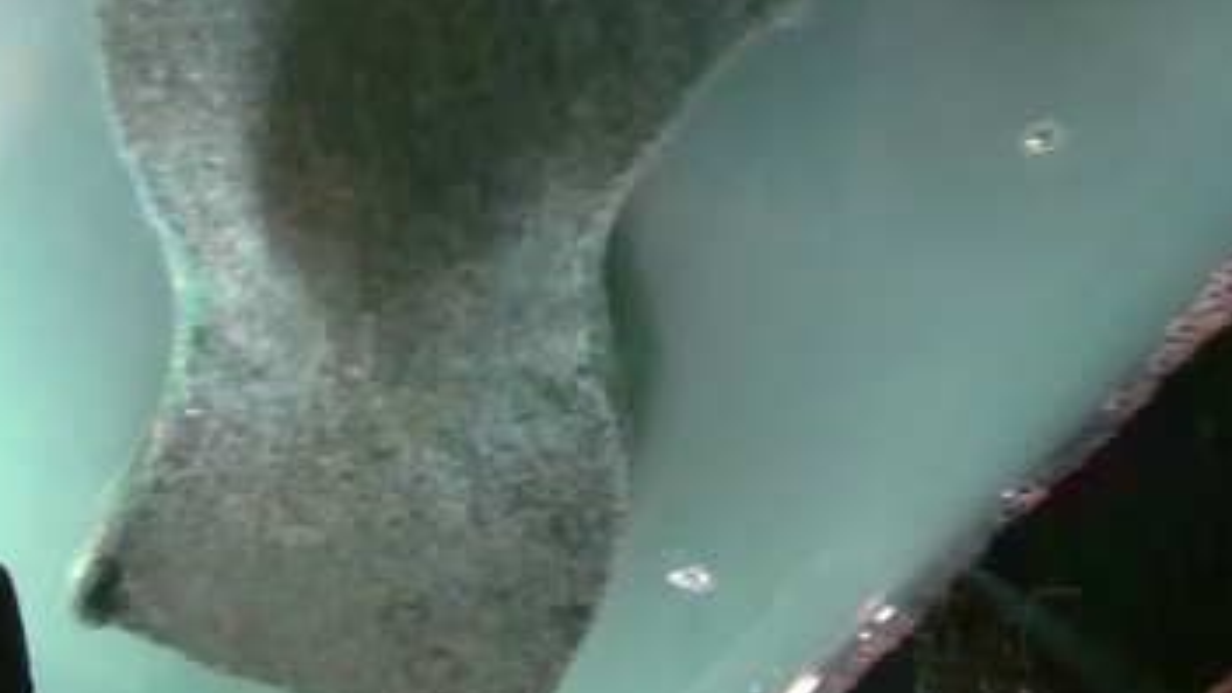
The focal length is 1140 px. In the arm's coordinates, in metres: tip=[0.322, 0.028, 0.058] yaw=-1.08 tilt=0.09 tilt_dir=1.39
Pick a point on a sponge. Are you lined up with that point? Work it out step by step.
Sponge: pixel (397, 260)
Going straight down, the gripper lands at: (495, 329)
Error right in the image: about -0.012 m
Error up in the image: about 0.011 m
Image right, in the arm's axes = (cos(yaw), sin(yaw)) = (cos(-1.08), sin(-1.08)) = (0.471, -0.882)
Image up, in the arm's axes = (-sin(yaw), cos(yaw)) = (0.882, 0.471)
Move = error right * image right + error up * image up = -0.012 * (0.471, -0.882) + 0.011 * (0.882, 0.471) = (0.004, 0.016) m
New position = tip + move = (0.322, 0.028) + (0.004, 0.016) = (0.326, 0.044) m
Length of the move = sqrt(0.004^2 + 0.016^2) = 0.016 m
Lined up (within 0.02 m)? 0.016 < 0.02, so yes
